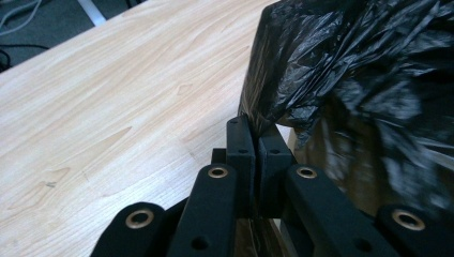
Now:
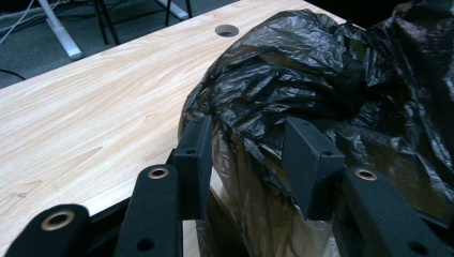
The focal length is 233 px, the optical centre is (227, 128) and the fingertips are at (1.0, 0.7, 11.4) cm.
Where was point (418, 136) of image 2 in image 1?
out of view
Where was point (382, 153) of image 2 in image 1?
out of view
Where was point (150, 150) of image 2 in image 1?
[187, 129]
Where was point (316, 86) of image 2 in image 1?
out of view
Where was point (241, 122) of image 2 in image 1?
[372, 95]
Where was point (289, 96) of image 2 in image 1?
[437, 47]
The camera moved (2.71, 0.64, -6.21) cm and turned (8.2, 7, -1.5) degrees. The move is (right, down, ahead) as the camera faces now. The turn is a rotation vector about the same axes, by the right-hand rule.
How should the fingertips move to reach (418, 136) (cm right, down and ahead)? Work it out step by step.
Match in image 1: out of view, so can't triangulate
Depth: about 15.4 cm
Right of the camera: about 12.8 cm
Down from the camera: about 0.5 cm
From the fingertips = (right, down, depth) - fingertips = (12.8, 0.5, 15.4) - (1.0, 0.7, 11.4) = (11.8, -0.2, 4.0) cm
Between the fingers? no
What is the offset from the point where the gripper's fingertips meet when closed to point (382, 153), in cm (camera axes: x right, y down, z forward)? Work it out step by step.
Match in image 1: out of view, so can't triangulate
Depth: about 13.4 cm
Right of the camera = (x - centre x) * depth / focal length = (382 - 227) * 13.4 / 233 = 8.9 cm
Down from the camera = (y - centre y) * depth / focal length = (153 - 128) * 13.4 / 233 = 1.4 cm
From the fingertips = (right, down, depth) - fingertips = (8.9, 1.4, 13.4) - (1.0, 0.7, 11.4) = (7.9, 0.7, 2.0) cm
Between the fingers? no
